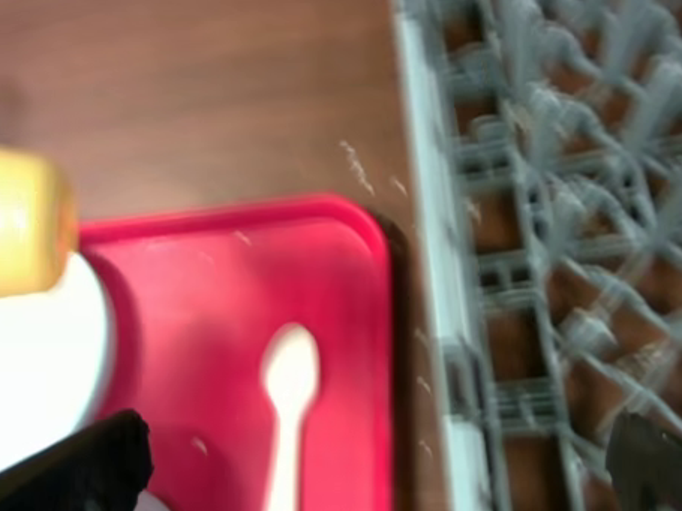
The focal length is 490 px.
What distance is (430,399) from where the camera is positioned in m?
0.28

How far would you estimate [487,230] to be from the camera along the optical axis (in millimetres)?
294

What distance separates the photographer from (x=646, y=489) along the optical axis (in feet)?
0.26

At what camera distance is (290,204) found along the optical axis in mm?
329

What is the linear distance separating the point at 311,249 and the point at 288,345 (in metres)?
0.07

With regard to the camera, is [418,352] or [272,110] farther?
[272,110]

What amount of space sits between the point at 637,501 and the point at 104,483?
9.2 cm

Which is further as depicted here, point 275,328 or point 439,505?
point 275,328

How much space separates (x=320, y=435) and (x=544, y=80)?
0.870ft

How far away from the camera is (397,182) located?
0.33m

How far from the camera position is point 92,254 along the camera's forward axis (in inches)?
15.40

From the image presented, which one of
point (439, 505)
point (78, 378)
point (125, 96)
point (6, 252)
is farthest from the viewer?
point (125, 96)

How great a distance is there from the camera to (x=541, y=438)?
25.3 centimetres

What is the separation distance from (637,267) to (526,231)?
0.06 metres

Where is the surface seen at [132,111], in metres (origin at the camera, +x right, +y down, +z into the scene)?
(-0.177, -0.123, 0.428)

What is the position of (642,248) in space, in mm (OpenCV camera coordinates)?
(162, -4, 250)

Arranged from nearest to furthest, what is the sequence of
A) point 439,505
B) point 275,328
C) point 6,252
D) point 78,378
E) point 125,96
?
point 6,252, point 439,505, point 275,328, point 78,378, point 125,96

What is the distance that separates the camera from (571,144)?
0.935 feet

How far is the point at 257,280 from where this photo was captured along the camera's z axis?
1.103 ft

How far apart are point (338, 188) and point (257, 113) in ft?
0.33

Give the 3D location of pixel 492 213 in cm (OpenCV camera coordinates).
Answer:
(9.4, -2.6, 29.6)

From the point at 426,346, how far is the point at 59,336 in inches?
10.83

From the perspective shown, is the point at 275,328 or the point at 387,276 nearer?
the point at 387,276
